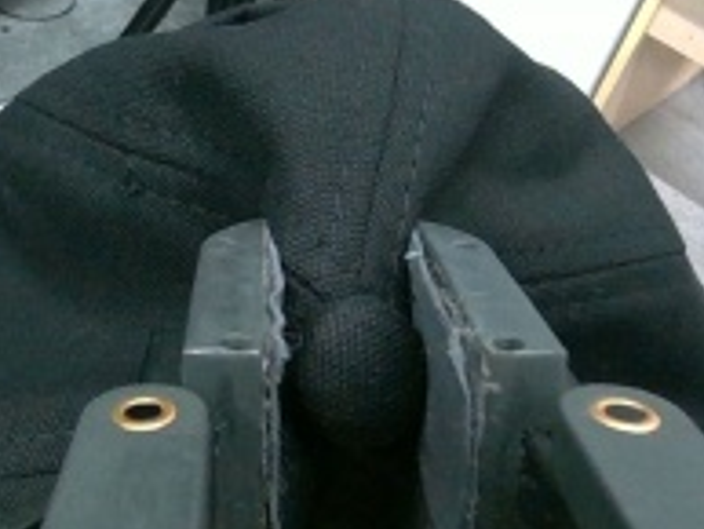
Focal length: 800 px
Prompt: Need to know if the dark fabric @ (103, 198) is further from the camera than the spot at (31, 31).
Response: No

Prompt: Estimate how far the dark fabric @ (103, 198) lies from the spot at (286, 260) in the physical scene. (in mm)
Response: Around 44 mm

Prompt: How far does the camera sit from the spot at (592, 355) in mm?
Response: Around 134 mm

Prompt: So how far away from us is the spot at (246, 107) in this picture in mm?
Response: Around 134 mm

